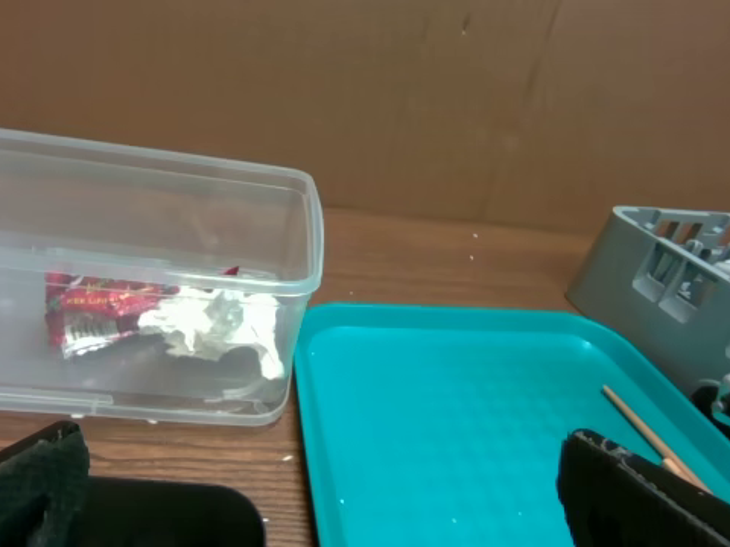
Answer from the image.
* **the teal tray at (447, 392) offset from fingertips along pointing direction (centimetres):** 21.7
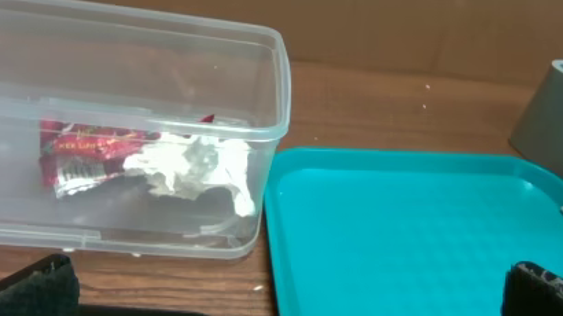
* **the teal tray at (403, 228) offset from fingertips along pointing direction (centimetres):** 21.7
